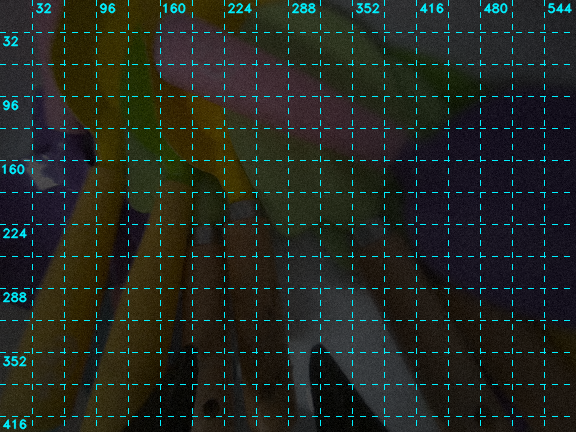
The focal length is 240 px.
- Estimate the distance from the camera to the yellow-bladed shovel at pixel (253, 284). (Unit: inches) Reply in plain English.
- It's about 3.7 inches away.
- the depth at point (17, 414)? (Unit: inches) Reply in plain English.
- 2.8 inches.
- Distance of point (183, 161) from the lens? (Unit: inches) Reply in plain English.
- Point (183, 161) sits about 3.9 inches away.
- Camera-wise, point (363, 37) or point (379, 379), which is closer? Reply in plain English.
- Point (363, 37) sits closer.
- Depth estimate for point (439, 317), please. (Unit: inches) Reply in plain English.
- Looks like 3.5 inches.
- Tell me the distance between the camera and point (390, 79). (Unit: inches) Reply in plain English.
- Around 3.7 inches.
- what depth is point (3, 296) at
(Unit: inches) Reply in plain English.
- Depth: 4.3 inches.
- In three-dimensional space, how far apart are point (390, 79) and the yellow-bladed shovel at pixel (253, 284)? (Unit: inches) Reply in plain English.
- Close to 3.5 inches.
